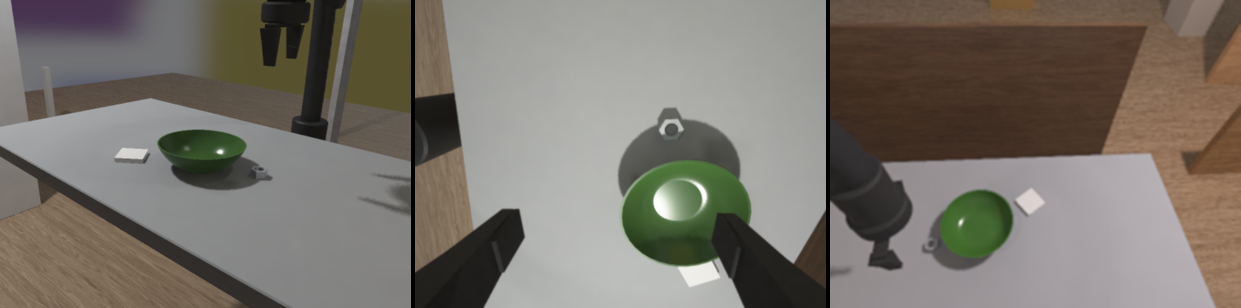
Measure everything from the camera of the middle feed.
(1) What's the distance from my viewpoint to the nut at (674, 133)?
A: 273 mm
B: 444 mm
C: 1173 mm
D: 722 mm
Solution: A
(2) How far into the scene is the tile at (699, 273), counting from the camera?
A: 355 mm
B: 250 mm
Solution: A
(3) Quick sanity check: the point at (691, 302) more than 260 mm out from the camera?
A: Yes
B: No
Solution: A
